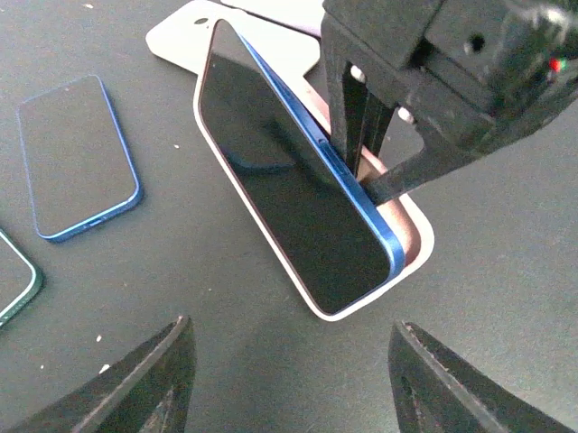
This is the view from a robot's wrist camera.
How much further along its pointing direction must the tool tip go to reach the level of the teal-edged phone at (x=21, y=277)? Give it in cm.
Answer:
10.0 cm ahead.
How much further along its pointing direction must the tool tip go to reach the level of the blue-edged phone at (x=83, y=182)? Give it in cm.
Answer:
15.6 cm ahead.
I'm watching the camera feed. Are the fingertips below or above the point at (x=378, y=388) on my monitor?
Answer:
The fingertips appear above the point at (x=378, y=388) in the shot.
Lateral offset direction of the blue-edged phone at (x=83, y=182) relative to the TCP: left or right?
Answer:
Left!
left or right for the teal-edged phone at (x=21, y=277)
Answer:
Left.
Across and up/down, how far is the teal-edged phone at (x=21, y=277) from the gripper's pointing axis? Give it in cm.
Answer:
It's 16.3 cm to the left and 5.1 cm down.
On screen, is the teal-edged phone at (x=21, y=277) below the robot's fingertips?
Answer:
No.
